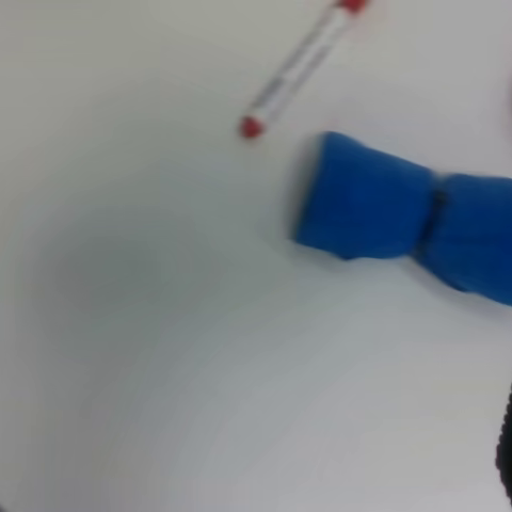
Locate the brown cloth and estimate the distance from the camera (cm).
not in this picture
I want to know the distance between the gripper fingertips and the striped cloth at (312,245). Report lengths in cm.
no striped cloth visible
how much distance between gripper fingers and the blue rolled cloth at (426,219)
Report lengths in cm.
roughly 27.5 cm
